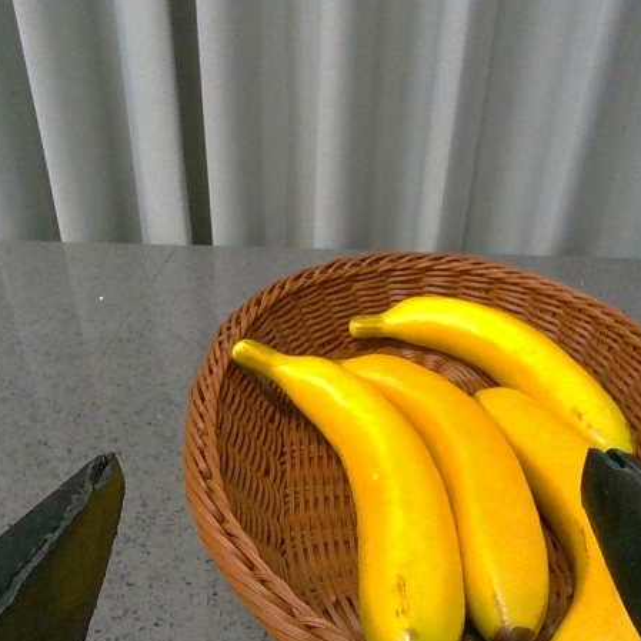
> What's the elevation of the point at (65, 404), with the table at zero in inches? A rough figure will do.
0 in
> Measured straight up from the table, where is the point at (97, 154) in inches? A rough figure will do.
4 in
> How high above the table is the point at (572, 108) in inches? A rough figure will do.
6 in
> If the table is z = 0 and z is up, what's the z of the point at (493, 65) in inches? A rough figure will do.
7 in
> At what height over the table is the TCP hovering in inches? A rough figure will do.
6 in
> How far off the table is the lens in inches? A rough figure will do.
9 in
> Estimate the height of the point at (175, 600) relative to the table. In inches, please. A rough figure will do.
0 in
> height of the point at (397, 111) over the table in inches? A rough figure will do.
5 in
